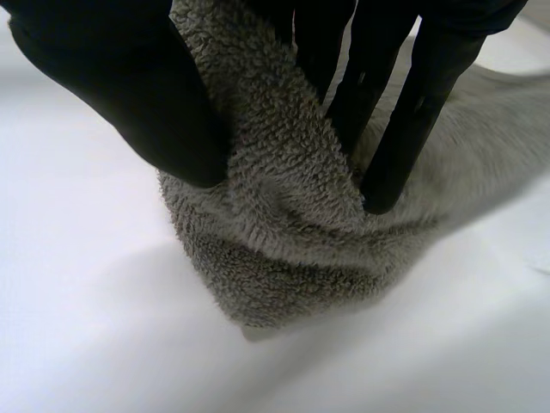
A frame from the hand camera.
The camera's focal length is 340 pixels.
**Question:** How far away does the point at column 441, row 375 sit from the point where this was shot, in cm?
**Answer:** That's 14.5 cm.

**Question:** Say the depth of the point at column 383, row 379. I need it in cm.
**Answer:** I'd estimate 13.8 cm.

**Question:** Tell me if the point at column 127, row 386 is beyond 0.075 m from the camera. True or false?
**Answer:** true

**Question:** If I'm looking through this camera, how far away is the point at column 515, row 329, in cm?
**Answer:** Close to 17.1 cm.

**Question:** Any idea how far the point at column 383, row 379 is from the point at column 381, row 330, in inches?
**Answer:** Around 0.8 in.

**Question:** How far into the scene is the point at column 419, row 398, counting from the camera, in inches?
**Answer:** The depth is 5.4 in.

